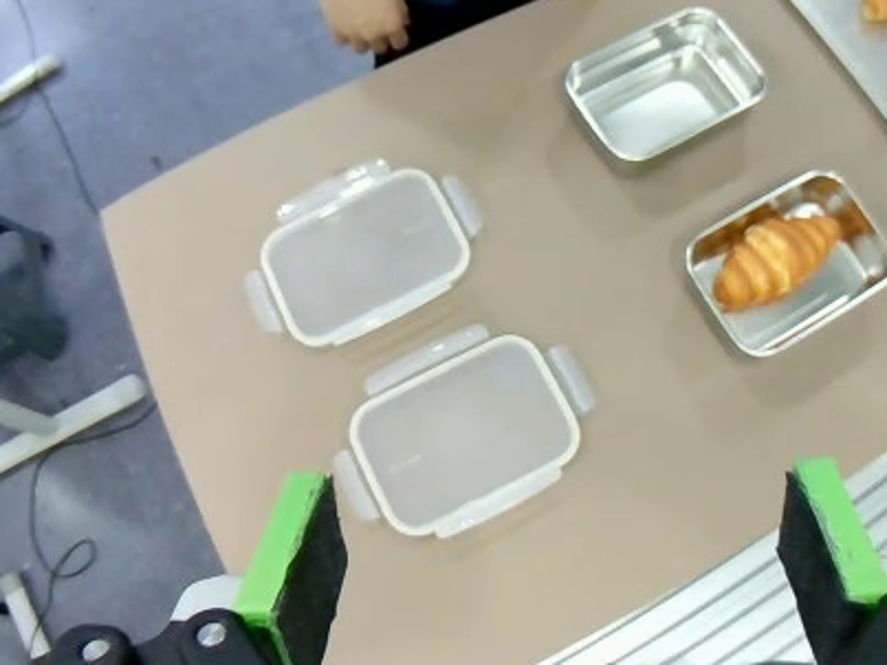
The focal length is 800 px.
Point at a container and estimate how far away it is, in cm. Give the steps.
Location: (463, 430)
Edges: (421, 351), (500, 511)
Size in the image = sqrt((500 - 421)**2 + (511 - 351)**2) = 178 px
Actual size ~ 16.1 cm
Distance from the camera = focal length * actual size / size in the image = 800 * 16.1 / 178 = 72.4 cm
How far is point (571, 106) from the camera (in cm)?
81.5
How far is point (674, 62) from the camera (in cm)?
83.6
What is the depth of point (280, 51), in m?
1.87
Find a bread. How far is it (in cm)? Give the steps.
Location: (780, 254)
Edges: (745, 231), (800, 286)
Size in the image = sqrt((800 - 745)**2 + (286 - 231)**2) = 78 px
Actual size ~ 7.2 cm
Distance from the camera = focal length * actual size / size in the image = 800 * 7.2 / 78 = 73.8 cm
